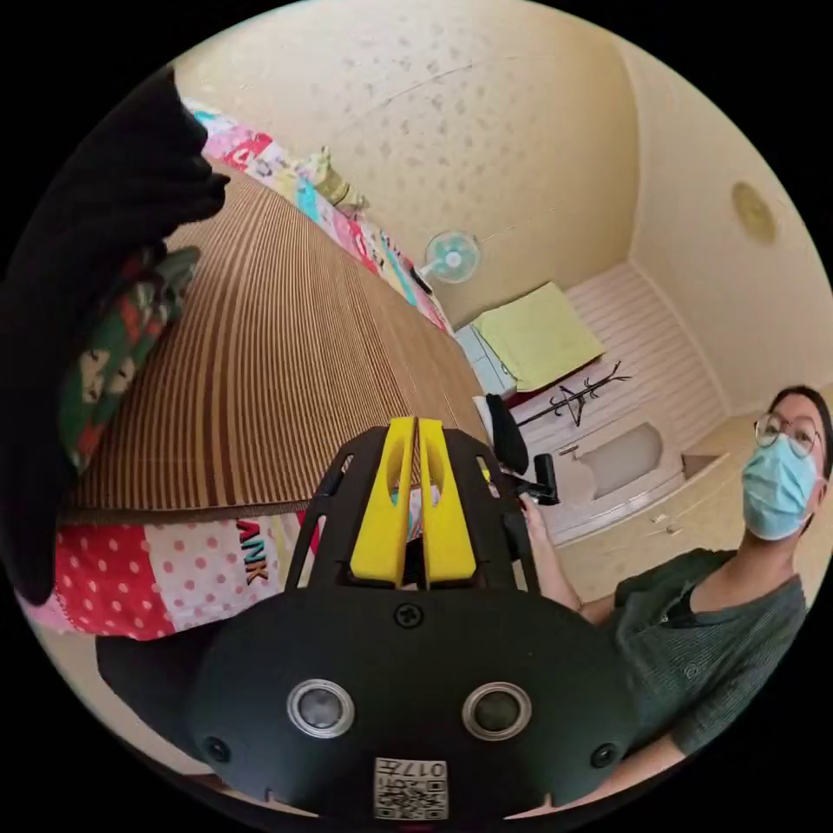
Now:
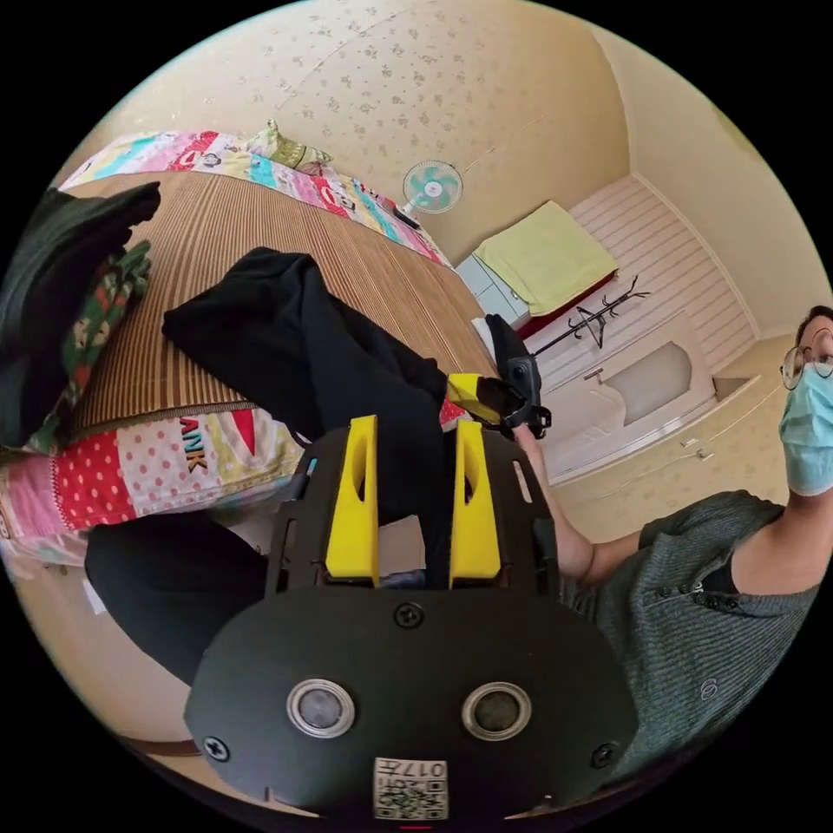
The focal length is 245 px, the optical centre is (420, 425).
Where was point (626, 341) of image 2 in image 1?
[602, 419]
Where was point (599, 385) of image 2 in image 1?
[573, 461]
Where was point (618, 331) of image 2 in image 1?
[596, 410]
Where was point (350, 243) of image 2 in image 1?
[381, 305]
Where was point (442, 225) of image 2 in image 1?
[452, 294]
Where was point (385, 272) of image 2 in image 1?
[410, 343]
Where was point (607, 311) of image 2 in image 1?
[588, 392]
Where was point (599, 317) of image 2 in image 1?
[579, 397]
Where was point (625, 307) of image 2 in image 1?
[605, 389]
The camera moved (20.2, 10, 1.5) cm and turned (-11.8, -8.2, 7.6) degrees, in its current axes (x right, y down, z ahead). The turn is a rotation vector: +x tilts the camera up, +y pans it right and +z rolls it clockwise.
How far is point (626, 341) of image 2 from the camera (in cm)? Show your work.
Match in image 1: (602, 419)
Lens distortion: too large to triangulate
Estimated depth ≈ 226.6 cm
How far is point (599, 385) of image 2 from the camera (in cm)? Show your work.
Match in image 1: (573, 461)
Lens distortion: too large to triangulate
Estimated depth ≈ 254.7 cm
